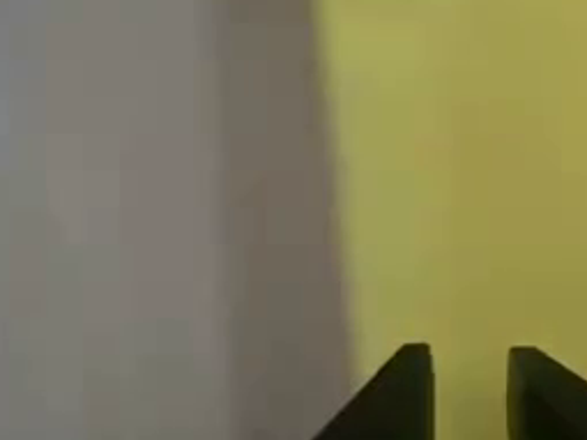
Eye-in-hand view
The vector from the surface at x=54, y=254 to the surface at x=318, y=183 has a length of 6.0 cm.
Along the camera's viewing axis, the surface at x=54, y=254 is 17.0 cm out.
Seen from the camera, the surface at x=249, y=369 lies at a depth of 14.8 cm.
